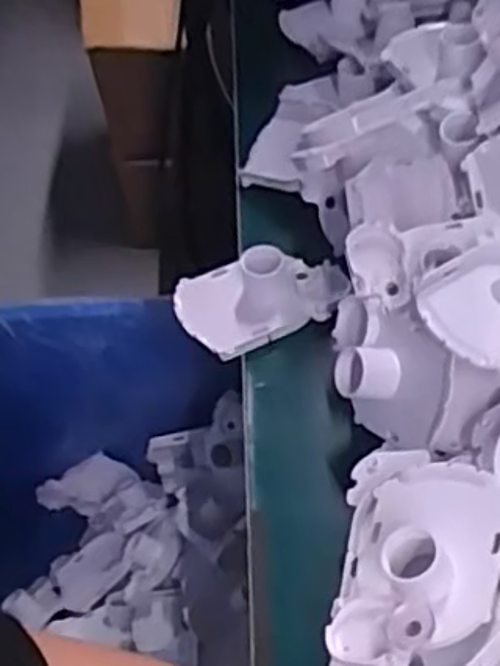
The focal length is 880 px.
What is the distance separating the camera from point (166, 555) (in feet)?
2.611

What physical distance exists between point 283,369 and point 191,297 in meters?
0.077

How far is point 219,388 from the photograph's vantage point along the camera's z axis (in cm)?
81.6

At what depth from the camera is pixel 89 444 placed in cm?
89.0

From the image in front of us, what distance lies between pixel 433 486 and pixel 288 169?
266mm

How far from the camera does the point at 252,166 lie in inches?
24.68

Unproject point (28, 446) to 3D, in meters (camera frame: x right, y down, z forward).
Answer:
(-0.213, 0.113, 0.874)

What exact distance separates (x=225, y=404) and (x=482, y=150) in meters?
0.366

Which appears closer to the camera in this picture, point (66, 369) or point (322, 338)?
point (322, 338)

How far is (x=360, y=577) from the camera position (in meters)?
0.396

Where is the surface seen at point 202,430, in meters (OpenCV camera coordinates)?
(-0.044, 0.094, 0.835)

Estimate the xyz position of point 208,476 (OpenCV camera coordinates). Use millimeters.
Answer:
(-38, 134, 814)

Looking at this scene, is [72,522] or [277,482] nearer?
[277,482]

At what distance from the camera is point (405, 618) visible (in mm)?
366

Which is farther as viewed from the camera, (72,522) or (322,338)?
(72,522)

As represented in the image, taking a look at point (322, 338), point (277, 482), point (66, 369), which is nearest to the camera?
point (277, 482)

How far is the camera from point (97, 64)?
1.412m

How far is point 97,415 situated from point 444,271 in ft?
1.582

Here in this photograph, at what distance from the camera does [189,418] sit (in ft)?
2.805

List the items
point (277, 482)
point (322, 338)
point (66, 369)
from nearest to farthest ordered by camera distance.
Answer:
point (277, 482)
point (322, 338)
point (66, 369)

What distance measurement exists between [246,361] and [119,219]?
1.177 meters

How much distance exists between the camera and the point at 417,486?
405 mm

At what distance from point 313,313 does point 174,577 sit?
351 mm
